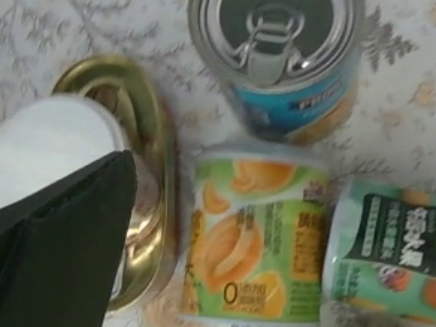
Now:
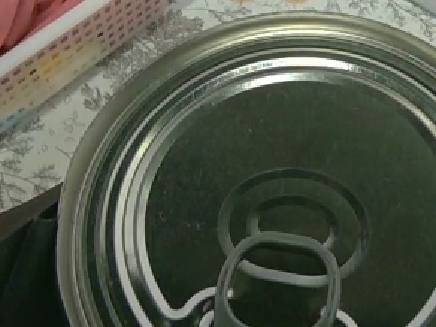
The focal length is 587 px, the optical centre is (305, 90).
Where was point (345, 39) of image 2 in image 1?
moved
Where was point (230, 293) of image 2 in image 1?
moved
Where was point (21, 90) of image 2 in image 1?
out of view
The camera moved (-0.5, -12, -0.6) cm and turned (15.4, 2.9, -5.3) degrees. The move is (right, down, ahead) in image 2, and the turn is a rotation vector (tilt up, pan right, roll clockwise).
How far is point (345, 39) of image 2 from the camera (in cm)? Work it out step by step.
Same point in image 1: it moved, so can't triangulate
Estimated depth ≈ 10.7 cm
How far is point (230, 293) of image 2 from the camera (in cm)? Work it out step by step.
Same point in image 1: it moved, so can't triangulate
Estimated depth ≈ 8.7 cm
